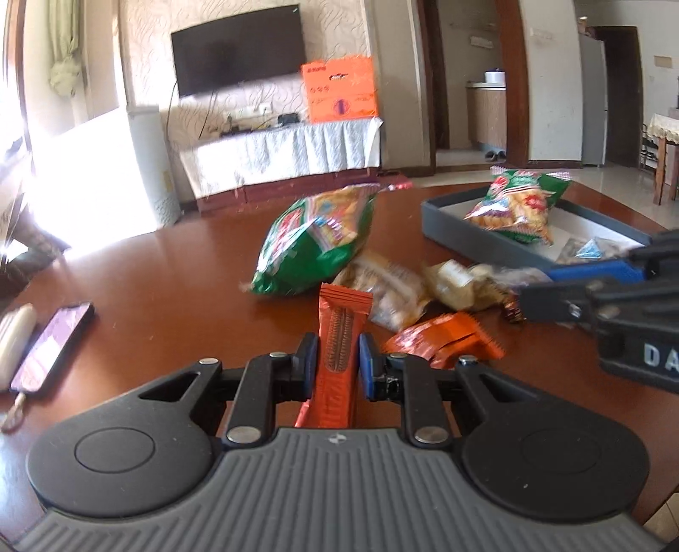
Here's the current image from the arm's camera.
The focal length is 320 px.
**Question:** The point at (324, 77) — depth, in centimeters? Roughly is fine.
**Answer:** It's roughly 160 centimeters from the lens.

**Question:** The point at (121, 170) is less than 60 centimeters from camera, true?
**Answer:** no

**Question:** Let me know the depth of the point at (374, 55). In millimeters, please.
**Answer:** 1891 millimeters, roughly.

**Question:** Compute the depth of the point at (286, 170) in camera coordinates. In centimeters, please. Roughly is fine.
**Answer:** About 186 centimeters from the camera.

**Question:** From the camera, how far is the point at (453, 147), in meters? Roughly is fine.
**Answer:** Roughly 3.48 meters from the viewpoint.

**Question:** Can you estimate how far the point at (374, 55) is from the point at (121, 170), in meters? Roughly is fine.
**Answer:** Somewhere around 1.84 meters.

